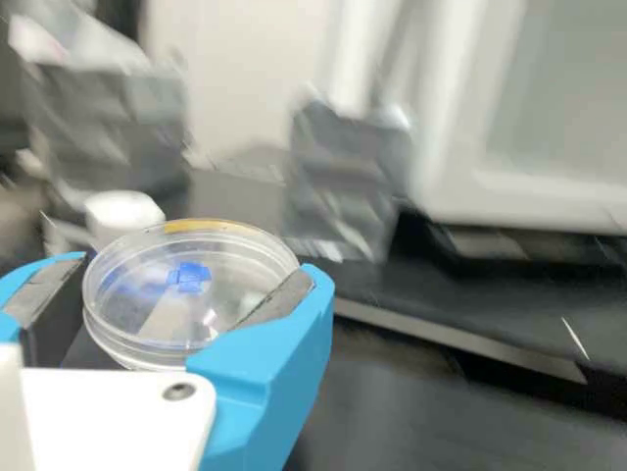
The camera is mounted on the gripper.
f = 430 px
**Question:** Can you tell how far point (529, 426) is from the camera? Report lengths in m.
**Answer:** 0.214

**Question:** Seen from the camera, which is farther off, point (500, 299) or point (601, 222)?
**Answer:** point (601, 222)

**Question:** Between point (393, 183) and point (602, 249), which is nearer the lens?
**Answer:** point (393, 183)

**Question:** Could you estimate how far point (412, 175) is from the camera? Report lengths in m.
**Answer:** 0.333

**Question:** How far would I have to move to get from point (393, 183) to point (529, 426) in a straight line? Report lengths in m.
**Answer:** 0.177

